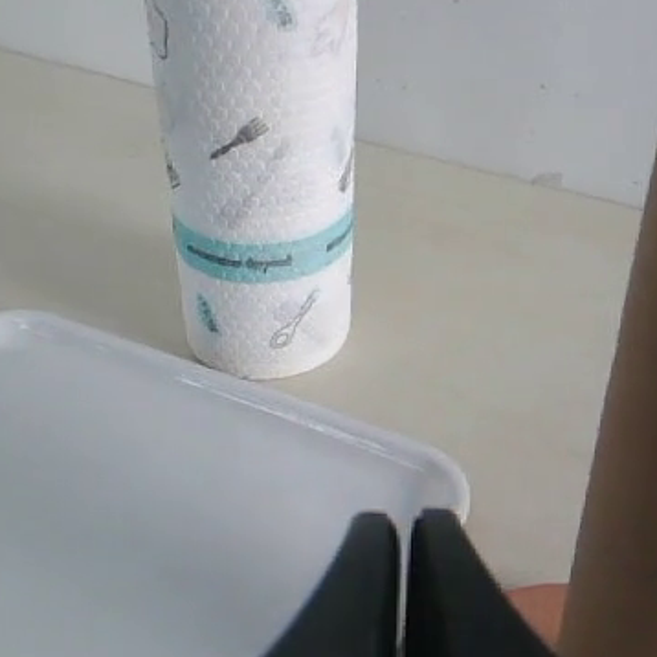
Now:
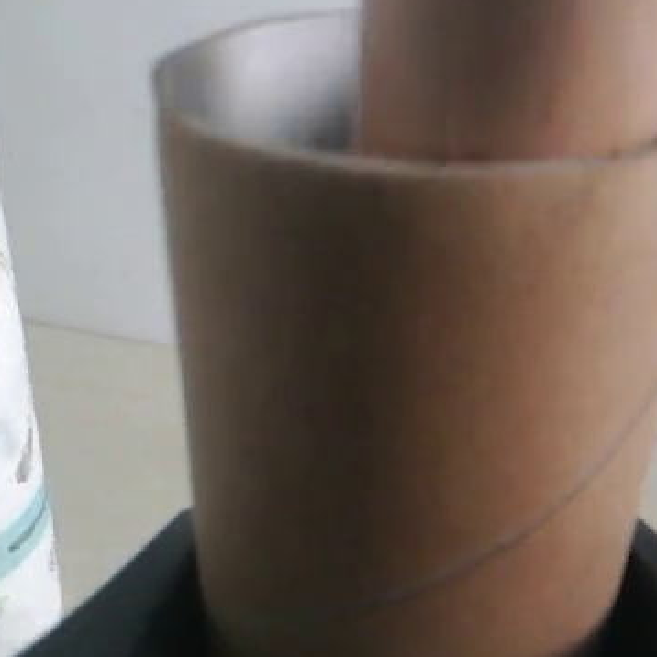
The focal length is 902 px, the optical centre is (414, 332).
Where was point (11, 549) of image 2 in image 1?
[327, 248]
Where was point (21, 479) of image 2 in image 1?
[341, 189]
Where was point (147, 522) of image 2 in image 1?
[413, 283]
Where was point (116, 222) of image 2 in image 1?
[402, 34]
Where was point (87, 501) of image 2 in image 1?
[363, 262]
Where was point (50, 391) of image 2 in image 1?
hidden
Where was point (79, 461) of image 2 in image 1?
[357, 234]
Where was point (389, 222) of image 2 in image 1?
out of view
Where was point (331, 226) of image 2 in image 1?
out of view
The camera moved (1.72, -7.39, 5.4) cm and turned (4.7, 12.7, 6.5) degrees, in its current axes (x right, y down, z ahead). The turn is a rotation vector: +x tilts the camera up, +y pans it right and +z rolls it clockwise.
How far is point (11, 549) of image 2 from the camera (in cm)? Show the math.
Match in image 1: (327, 248)
Lens distortion: small
Corrected for the turn = (327, 248) rotated by (-4.7, -12.7, -6.5) degrees = (113, 343)
Shift in y = 343 - 549 = -206 px
Pixels from centre = 343 - 332 = 11 px
Depth = (focal length × move down - pixels from centre × move ahead) / shift = (902 × (-7.39) - 11 × 5.4) / (-206) = (-6665.78 - 59.4) / (-206) = -6725.18 / (-206) = 32.6 cm
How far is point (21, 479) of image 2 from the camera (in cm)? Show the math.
Match in image 1: (341, 189)
Lens distortion: small
Corrected for the turn = (341, 189) rotated by (-4.7, -12.7, -6.5) degrees = (122, 281)
Shift in y = 281 - 479 = -198 px
Pixels from centre = 281 - 332 = -51 px
Depth = (focal length × move down - pixels from centre × move ahead) / shift = (902 × (-7.39) - (-51) × 5.4) / (-198) = (-6665.78 - (-275.4)) / (-198) = -6390.38 / (-198) = 32.3 cm
